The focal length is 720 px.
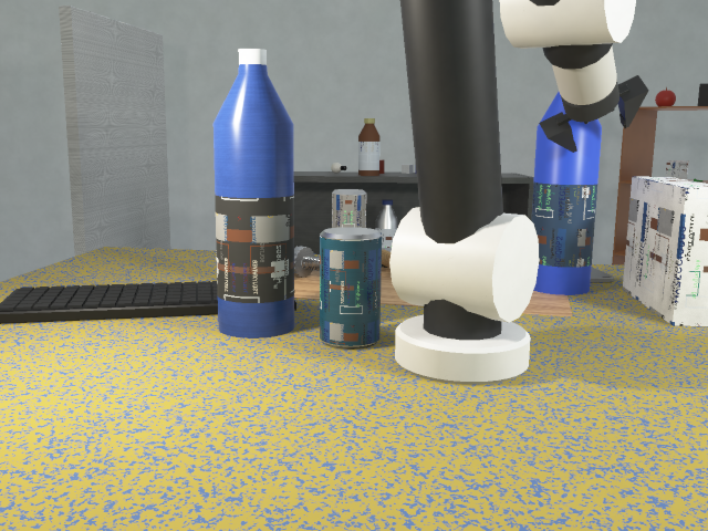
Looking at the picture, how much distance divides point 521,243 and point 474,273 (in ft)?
0.21

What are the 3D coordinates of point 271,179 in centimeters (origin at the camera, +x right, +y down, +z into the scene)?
(-8.8, -9.1, 76.3)

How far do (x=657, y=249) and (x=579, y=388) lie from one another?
1.144 feet

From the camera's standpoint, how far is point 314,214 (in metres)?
2.16

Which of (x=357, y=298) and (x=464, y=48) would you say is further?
(x=357, y=298)

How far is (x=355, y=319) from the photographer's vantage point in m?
0.74

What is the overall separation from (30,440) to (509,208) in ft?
6.00

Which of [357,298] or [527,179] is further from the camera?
[527,179]

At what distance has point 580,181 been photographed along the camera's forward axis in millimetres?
979

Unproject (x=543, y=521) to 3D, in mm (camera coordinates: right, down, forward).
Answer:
(114, 154, 429)

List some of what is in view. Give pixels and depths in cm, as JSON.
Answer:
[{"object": "box", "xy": [668, 249], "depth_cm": 87.6}, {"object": "keyboard", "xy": [110, 302], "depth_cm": 86.8}, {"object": "can", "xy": [350, 287], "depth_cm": 73.8}, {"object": "bottle", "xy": [565, 206], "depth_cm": 98.6}]

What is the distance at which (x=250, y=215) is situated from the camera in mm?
764

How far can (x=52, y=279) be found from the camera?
3.529 ft

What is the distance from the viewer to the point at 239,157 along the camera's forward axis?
753 millimetres

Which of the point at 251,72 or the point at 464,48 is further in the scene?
the point at 251,72

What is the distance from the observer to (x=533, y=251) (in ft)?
2.27

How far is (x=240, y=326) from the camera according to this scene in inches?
31.07

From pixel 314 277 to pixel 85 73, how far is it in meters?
1.00
